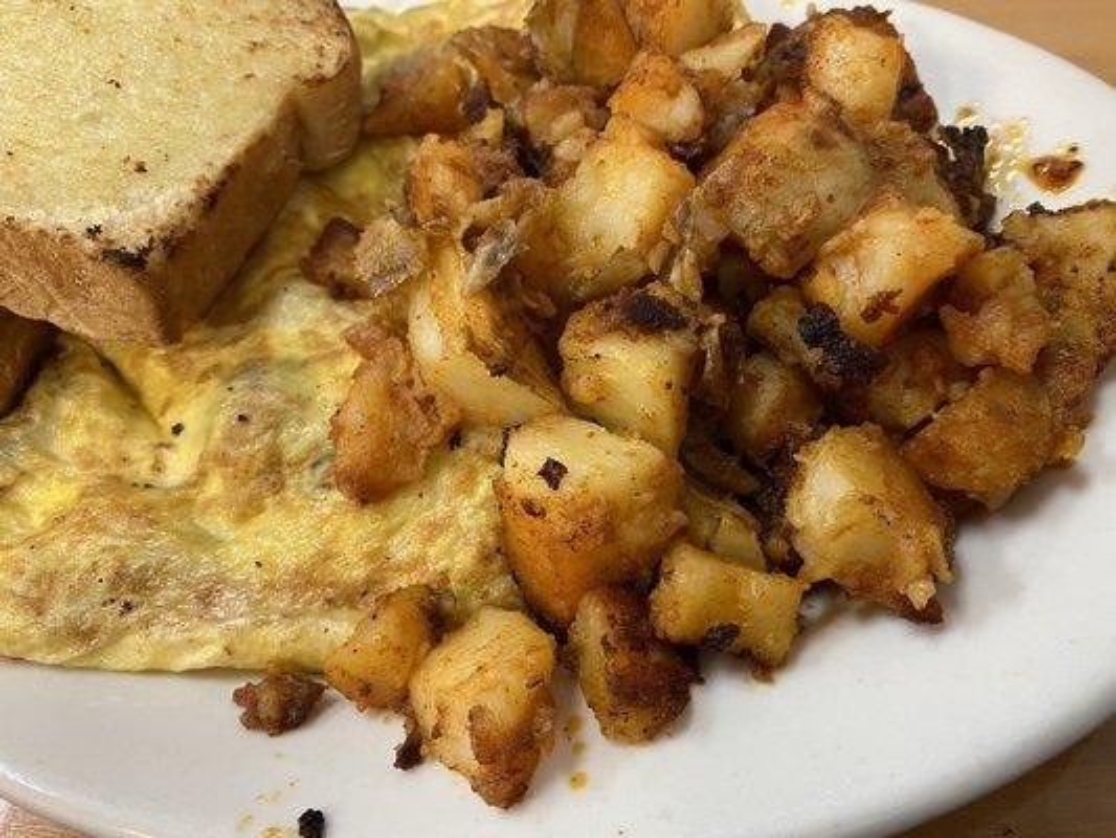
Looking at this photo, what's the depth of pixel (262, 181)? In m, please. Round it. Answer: About 0.37 meters.
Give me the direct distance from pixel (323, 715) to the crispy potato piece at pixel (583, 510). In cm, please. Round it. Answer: About 6 centimeters.
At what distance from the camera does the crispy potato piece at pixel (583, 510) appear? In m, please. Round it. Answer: About 0.29 meters.
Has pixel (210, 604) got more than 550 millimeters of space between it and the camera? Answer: No.
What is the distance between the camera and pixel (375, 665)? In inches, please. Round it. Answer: About 12 inches.
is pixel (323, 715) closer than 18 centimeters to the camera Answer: No.
